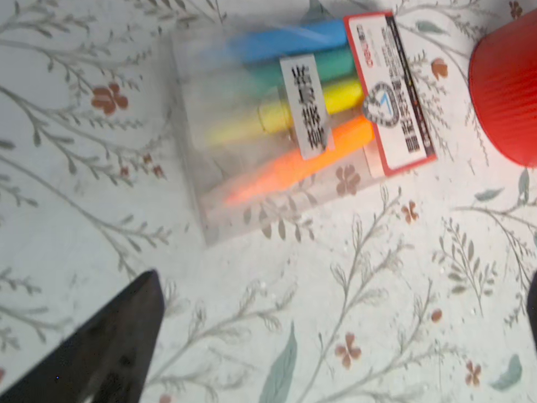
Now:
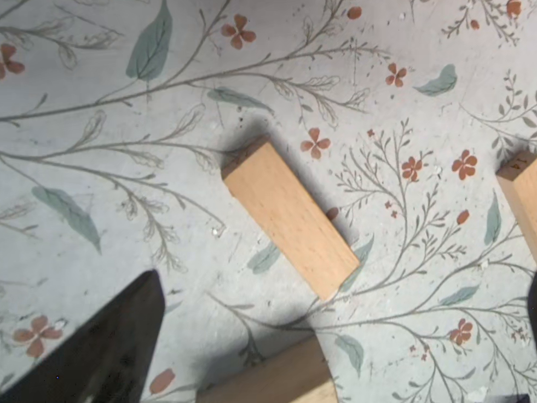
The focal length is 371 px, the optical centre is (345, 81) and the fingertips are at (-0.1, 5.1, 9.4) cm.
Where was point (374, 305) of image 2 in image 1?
out of view
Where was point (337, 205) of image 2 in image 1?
out of view
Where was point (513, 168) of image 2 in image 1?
out of view
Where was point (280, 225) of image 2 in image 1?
out of view
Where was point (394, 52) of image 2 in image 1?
[470, 350]
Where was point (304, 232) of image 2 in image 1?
out of view
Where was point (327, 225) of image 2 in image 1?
out of view
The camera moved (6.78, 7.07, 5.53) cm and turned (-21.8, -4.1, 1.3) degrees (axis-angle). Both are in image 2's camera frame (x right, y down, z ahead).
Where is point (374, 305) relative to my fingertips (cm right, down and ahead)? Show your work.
In image 1: out of view, so can't triangulate
Estimated depth ≈ 20.3 cm
Right of the camera ≈ 1.6 cm
Down from the camera ≈ 11.5 cm
Offset = (right, down, depth) - fingertips = (1.6, 11.5, 20.3) - (-0.1, 5.1, 9.4) = (1.7, 6.4, 10.9) cm
Between the fingers? no
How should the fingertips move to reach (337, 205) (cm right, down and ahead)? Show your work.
In image 1: out of view, so can't triangulate
Estimated depth ≈ 19.3 cm
Right of the camera ≈ -0.4 cm
Down from the camera ≈ 6.0 cm
Offset = (right, down, depth) - fingertips = (-0.4, 6.0, 19.3) - (-0.1, 5.1, 9.4) = (-0.3, 0.9, 9.9) cm
Between the fingers? no
